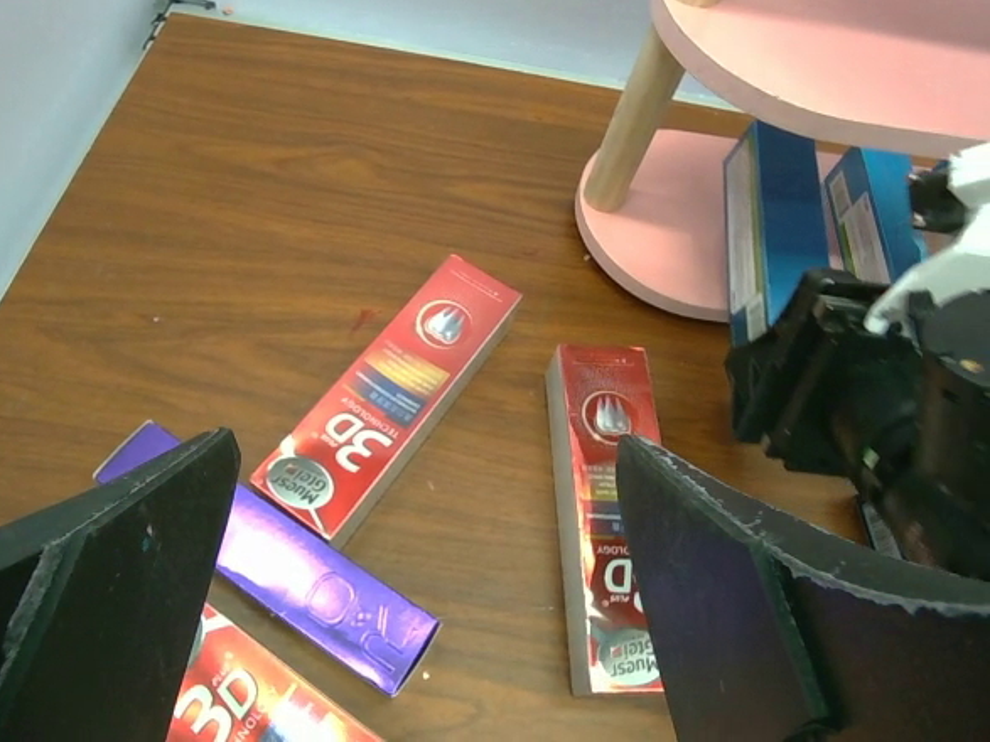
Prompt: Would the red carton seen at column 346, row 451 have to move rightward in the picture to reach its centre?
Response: Yes

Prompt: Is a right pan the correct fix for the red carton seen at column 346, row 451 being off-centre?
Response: No

